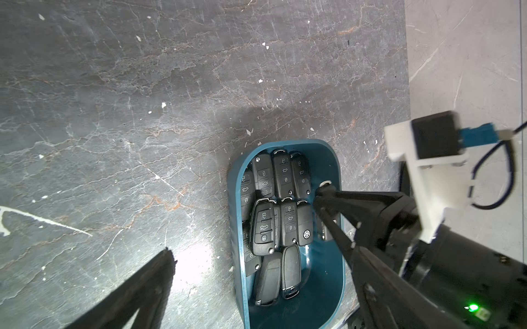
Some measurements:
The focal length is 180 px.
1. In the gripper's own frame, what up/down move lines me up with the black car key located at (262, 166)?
down 3.8 cm
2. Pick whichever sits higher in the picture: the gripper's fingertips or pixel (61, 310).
the gripper's fingertips
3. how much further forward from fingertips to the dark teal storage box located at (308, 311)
around 8.6 cm
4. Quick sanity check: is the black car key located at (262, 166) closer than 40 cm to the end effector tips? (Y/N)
Y
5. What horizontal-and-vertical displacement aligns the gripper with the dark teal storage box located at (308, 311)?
right 6.8 cm / down 22.7 cm
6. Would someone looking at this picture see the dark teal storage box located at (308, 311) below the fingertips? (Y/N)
Y
